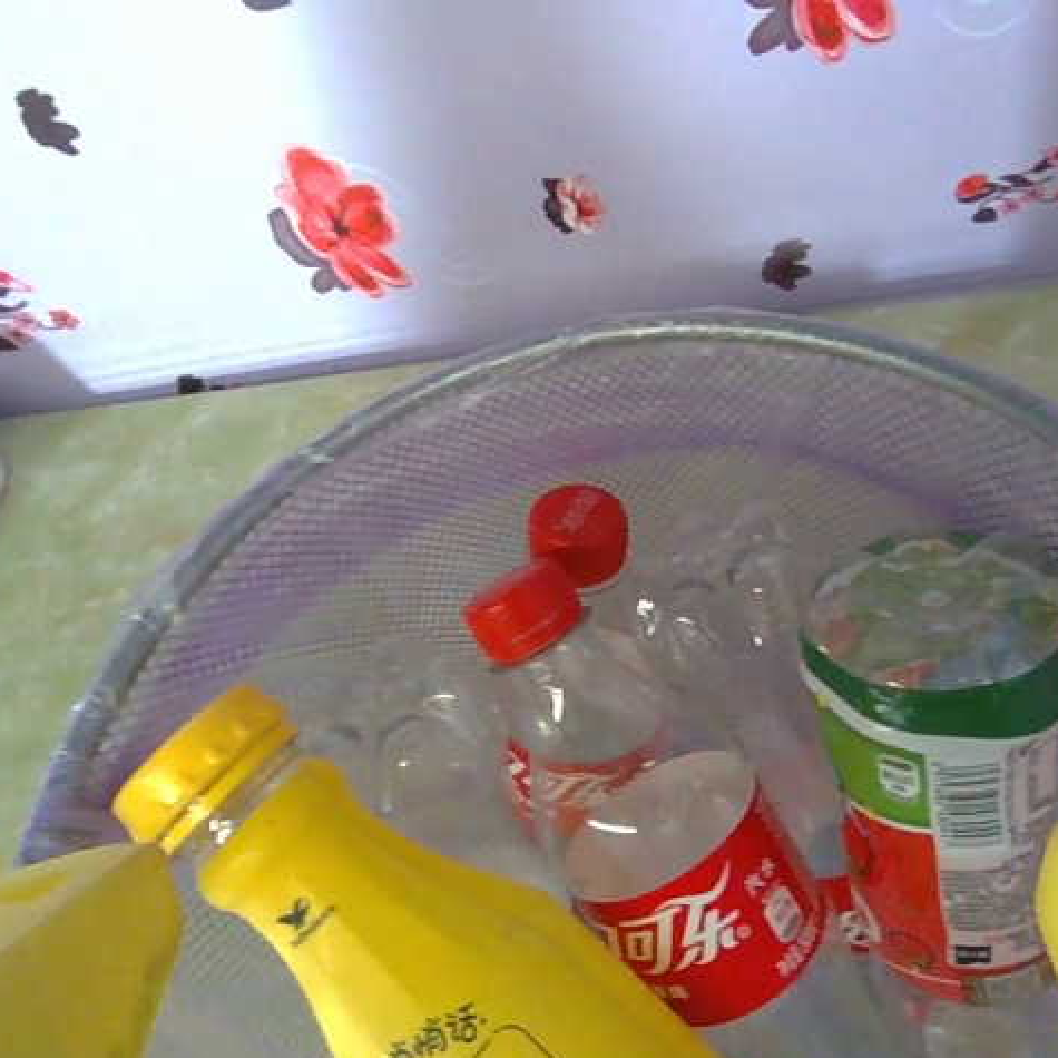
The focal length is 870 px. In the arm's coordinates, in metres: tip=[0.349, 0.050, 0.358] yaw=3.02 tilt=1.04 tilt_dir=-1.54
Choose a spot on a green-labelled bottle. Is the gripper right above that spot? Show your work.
Green-labelled bottle: at (956, 769)
Spot straight below the gripper: (768, 1009)
Gap right in the image ~ 0.050 m
Gap up in the image ~ 0.036 m
Image right, in the arm's axes = (cos(yaw), sin(yaw)) = (cos(3.02), sin(3.02)) = (-0.993, 0.121)
Image up, in the arm's axes = (-sin(yaw), cos(yaw)) = (-0.121, -0.993)
Move = gap right * image right + gap up * image up = 0.050 * (-0.993, 0.121) + 0.036 * (-0.121, -0.993) = (-0.054, -0.030) m
New position = tip + move = (0.349, 0.050) + (-0.054, -0.030) = (0.295, 0.020) m
Distance to move = sqrt((-0.054)**2 + (-0.030)**2) = 0.062 m
Lined up (within 0.02 m)? 0.062 >= 0.02, so no
